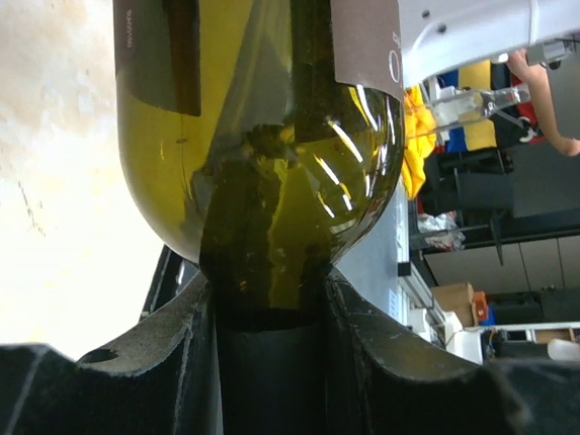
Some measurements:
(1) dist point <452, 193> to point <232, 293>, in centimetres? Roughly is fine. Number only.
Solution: 376
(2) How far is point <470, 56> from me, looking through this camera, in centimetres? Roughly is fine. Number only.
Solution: 36
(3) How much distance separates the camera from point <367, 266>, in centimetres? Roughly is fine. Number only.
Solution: 68
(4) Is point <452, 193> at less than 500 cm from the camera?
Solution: Yes.
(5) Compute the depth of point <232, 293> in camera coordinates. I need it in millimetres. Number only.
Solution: 105
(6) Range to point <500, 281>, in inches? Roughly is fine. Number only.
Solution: 167
